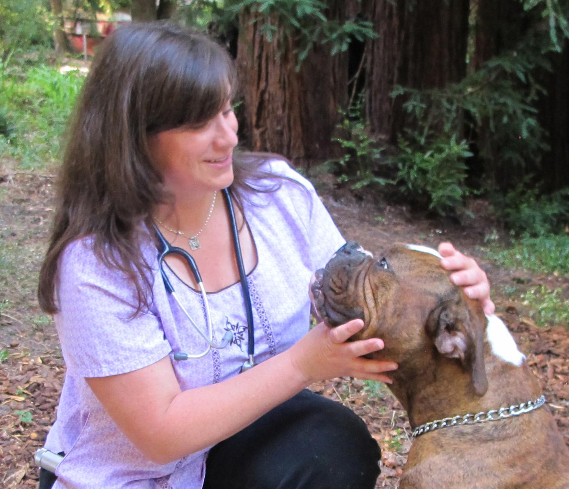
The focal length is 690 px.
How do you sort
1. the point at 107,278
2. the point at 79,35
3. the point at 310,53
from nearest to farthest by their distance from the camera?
the point at 107,278
the point at 310,53
the point at 79,35

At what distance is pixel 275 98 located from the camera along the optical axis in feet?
22.6

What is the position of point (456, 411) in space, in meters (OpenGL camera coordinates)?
(0.66, -0.64, -2.63)

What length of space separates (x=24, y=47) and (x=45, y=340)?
9.93 m

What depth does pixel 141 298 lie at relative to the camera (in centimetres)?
239

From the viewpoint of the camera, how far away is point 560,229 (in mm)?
7772

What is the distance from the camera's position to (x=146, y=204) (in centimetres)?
260

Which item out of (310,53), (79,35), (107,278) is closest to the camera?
(107,278)

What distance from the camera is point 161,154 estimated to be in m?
2.62

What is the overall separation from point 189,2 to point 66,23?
423 inches

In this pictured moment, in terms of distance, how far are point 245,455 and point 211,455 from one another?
168 mm

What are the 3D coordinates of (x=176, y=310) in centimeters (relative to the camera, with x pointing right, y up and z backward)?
(-40, -25, -257)

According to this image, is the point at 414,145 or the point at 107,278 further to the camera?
the point at 414,145

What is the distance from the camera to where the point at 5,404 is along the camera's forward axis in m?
3.94

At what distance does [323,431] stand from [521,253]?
15.0ft

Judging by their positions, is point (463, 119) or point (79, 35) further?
point (79, 35)

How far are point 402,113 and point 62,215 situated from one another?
5.19 meters

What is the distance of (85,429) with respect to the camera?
2575mm

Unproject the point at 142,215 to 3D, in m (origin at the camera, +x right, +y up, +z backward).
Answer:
(-0.53, 0.11, -2.59)

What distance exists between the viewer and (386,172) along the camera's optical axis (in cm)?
723

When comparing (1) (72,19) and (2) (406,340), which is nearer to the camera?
(2) (406,340)

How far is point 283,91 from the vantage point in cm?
685

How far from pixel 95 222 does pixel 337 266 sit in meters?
0.93
